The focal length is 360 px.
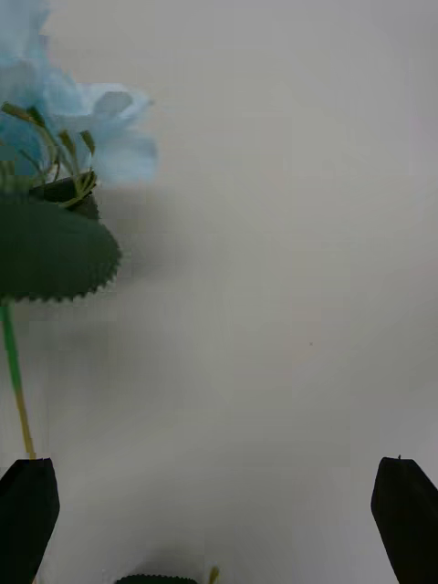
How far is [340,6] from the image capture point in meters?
0.38

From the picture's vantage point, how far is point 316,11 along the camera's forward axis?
36.3cm

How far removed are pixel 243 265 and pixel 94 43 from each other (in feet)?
0.64

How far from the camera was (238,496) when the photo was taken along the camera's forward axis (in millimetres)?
248

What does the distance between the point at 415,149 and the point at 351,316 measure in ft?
0.74

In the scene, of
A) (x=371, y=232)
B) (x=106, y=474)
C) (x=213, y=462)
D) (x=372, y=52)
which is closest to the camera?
(x=106, y=474)

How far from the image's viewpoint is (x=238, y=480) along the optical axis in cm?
25.0

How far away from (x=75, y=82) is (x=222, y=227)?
0.14m

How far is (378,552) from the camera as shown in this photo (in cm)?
29.1

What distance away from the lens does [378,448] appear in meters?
0.31

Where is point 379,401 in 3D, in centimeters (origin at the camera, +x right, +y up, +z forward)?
(14.4, -9.8, 31.6)

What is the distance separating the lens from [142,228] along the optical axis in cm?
24.9

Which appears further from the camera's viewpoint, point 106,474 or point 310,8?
point 310,8

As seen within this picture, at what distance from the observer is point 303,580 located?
258 millimetres

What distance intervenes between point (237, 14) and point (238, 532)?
0.42 metres

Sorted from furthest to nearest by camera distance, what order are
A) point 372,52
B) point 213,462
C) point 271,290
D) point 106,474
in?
point 372,52, point 271,290, point 213,462, point 106,474

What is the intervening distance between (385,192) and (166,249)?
0.25 m

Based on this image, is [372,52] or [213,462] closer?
[213,462]

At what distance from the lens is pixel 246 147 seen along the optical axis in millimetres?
298

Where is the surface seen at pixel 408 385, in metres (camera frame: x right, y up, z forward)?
(0.180, -0.088, 0.335)

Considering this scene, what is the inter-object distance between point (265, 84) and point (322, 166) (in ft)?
0.29

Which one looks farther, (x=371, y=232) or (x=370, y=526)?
(x=371, y=232)

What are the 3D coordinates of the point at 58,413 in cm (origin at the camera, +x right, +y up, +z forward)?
(-9.3, -7.2, 21.0)
